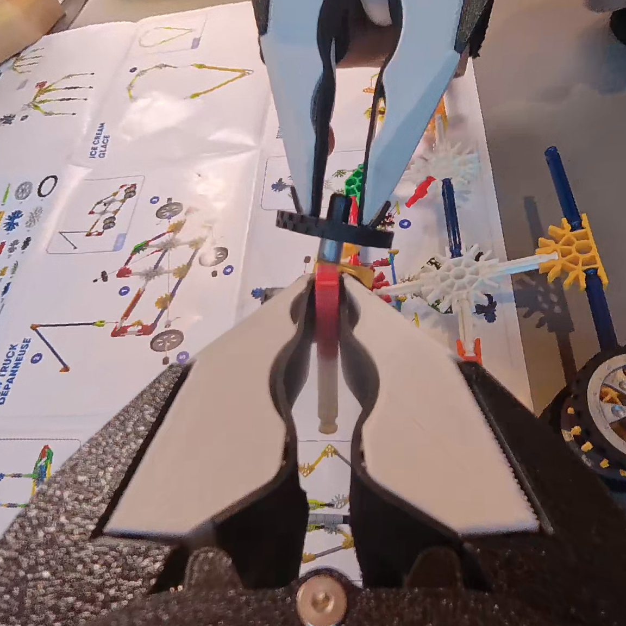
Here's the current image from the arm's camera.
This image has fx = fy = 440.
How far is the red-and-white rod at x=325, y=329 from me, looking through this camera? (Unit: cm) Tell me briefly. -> About 12.5 centimeters.
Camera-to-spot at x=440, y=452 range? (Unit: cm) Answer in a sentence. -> Its depth is about 7.4 centimeters.
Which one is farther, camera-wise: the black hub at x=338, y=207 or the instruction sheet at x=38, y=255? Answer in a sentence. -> My answer is the instruction sheet.
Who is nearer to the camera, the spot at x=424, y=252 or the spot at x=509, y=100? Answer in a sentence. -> The spot at x=424, y=252 sits closer.
